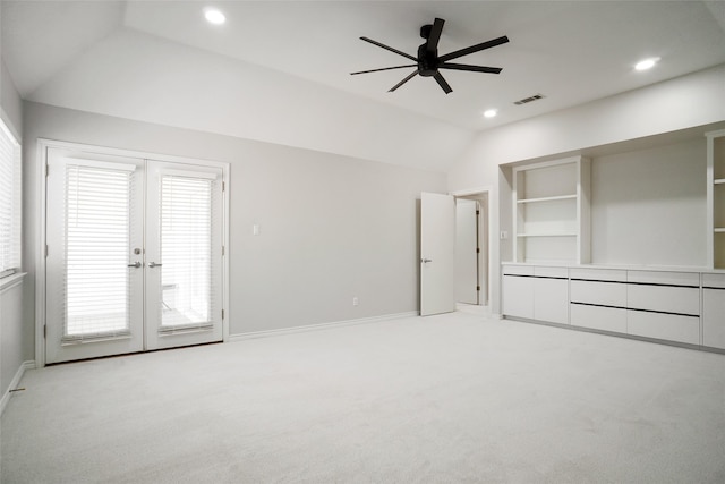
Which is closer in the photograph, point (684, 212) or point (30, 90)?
point (30, 90)

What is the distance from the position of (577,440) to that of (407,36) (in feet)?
10.5

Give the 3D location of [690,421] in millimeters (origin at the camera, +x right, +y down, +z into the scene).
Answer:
(2061, 1125, 2295)

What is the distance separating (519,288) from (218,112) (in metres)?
4.70

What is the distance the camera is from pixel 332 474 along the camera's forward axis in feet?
5.80

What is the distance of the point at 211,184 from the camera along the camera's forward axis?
166 inches

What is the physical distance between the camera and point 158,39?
10.4 feet

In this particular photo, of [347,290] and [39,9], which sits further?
[347,290]

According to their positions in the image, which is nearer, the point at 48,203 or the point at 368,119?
the point at 48,203

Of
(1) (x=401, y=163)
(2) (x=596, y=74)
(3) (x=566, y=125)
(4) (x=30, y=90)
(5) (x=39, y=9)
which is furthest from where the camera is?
(1) (x=401, y=163)

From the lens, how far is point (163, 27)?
3.03 metres

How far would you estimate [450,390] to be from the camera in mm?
2805

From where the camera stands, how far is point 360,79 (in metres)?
4.00

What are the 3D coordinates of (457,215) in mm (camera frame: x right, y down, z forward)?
(1956, -539, 7551)

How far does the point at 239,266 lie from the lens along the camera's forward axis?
14.3 ft

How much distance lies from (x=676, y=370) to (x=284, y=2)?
14.8 feet

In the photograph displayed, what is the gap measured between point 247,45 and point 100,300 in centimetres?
282

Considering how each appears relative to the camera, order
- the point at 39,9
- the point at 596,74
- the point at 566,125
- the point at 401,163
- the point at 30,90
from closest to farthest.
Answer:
the point at 39,9 < the point at 30,90 < the point at 596,74 < the point at 566,125 < the point at 401,163

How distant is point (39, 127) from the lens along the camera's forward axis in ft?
11.0

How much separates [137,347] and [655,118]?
6110 mm

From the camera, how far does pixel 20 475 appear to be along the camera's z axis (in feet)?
5.77

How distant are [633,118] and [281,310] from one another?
4.77 meters

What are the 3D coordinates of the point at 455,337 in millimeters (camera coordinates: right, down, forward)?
(1156, 1177, 4516)
